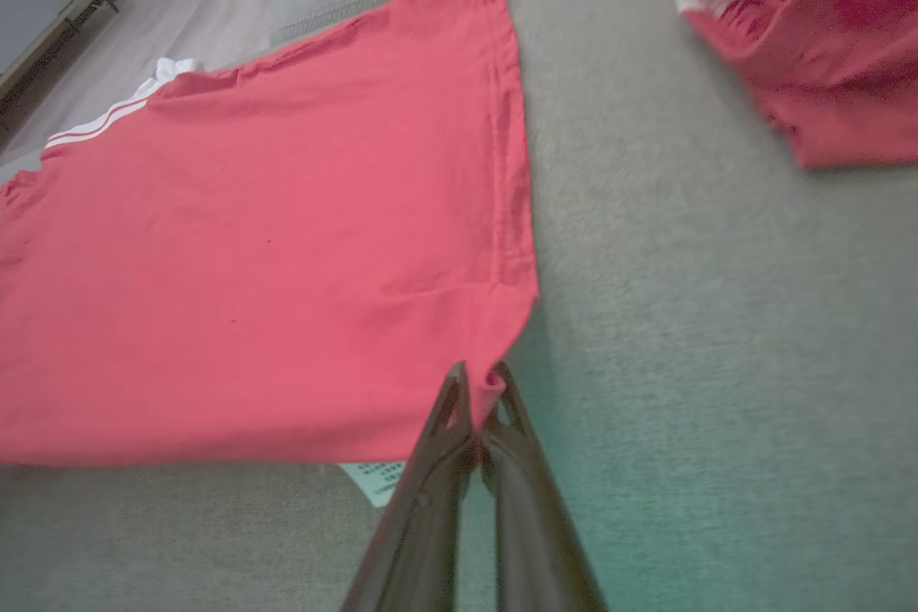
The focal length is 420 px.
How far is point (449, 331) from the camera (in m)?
0.16
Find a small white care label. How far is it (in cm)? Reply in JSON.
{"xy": [376, 477], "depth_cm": 15.1}
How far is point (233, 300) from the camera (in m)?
0.20
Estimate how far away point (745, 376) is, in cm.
13.6
